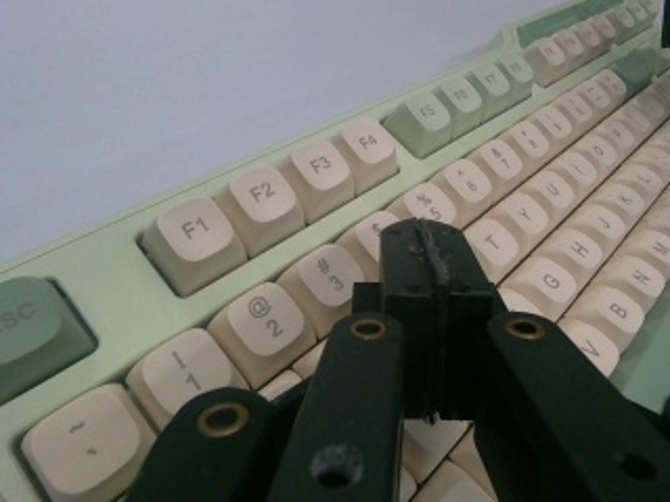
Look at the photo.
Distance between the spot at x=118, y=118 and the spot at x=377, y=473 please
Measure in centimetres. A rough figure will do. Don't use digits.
seventeen centimetres
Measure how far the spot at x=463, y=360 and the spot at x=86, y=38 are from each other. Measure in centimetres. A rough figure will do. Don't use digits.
twenty centimetres
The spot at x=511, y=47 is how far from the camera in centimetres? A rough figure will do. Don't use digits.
twenty centimetres
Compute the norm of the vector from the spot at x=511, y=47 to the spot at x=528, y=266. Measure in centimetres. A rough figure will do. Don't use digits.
thirteen centimetres
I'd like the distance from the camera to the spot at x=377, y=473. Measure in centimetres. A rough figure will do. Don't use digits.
five centimetres
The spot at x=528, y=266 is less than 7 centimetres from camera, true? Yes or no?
no
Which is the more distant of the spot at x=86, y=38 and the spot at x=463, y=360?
the spot at x=86, y=38
